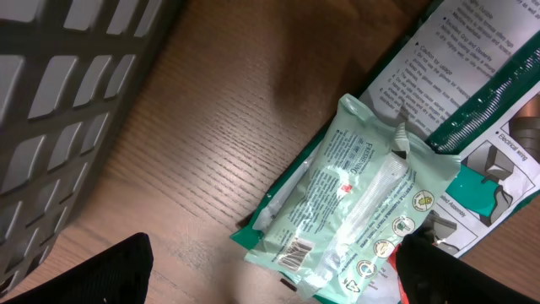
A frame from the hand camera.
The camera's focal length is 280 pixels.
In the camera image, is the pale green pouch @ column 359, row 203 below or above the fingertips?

above

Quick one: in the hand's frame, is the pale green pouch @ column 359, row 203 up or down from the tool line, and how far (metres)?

0.028 metres down

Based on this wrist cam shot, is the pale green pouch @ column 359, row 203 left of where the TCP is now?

no

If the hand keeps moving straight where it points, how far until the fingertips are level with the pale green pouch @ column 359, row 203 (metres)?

0.065 metres

